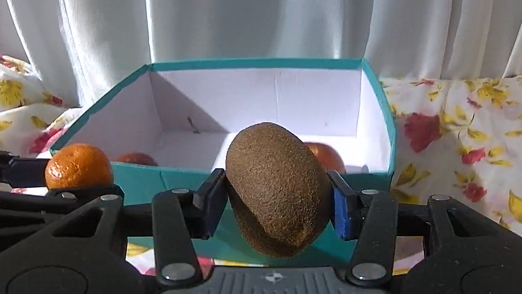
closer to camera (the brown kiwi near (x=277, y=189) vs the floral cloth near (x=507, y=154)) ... The brown kiwi.
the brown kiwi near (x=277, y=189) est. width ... 4.0 centimeters.
